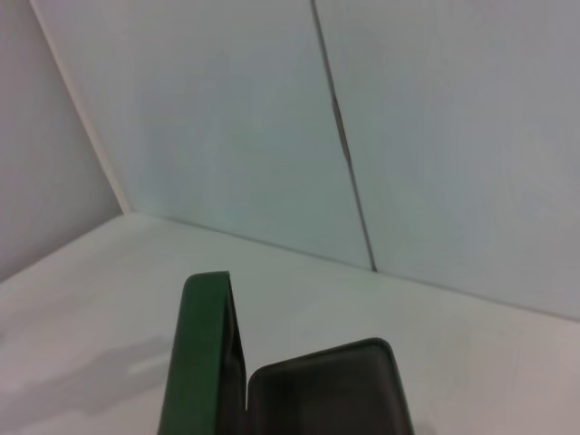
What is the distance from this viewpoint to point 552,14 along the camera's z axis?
26.6 centimetres

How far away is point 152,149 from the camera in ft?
2.089

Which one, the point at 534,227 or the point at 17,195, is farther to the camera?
the point at 17,195

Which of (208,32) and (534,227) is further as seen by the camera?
(208,32)

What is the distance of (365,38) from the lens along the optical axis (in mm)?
350

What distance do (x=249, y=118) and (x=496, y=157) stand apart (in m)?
0.222

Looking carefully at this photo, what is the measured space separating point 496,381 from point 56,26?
0.593 meters

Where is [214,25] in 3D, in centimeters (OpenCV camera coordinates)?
(-6.6, -15.7, 44.8)

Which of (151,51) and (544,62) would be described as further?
(151,51)

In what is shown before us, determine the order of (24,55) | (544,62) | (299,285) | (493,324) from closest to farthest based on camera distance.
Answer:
(544,62) < (493,324) < (299,285) < (24,55)

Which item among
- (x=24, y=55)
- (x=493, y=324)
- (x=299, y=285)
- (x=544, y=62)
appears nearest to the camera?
(x=544, y=62)

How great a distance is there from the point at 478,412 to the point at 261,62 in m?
0.291

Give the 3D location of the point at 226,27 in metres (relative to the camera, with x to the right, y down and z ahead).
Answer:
(-0.055, -0.152, 0.439)

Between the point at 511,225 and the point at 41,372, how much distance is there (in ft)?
1.390

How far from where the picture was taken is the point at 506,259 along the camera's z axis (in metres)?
0.365

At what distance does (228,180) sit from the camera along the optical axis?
55.0cm

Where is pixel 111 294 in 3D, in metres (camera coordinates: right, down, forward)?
(-0.199, 0.082, 0.595)

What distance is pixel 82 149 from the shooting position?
2.357 feet

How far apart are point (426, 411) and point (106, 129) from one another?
1.719ft

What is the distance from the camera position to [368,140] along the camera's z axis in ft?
1.283

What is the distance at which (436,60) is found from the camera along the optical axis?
322 mm

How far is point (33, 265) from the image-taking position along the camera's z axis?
0.699 metres

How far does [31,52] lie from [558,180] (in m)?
0.606
